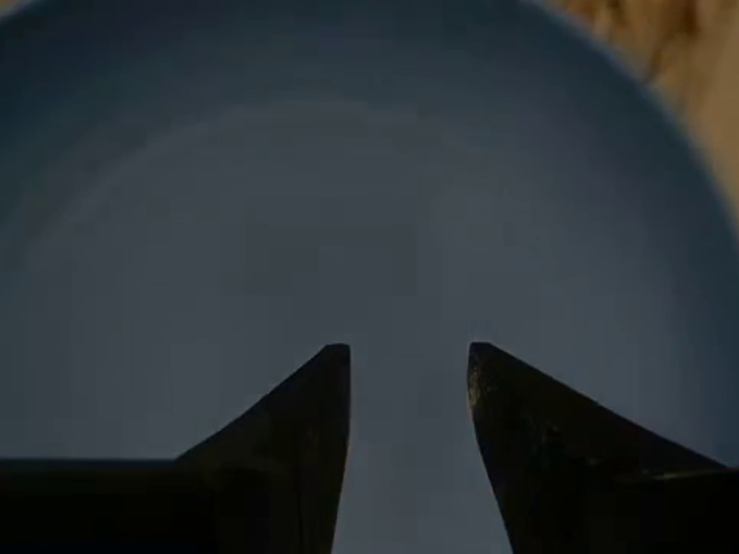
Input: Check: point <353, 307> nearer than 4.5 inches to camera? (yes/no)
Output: no
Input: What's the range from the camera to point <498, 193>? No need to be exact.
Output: 6 inches
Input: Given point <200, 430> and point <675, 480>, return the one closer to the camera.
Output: point <675, 480>
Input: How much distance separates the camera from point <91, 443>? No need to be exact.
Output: 5 inches
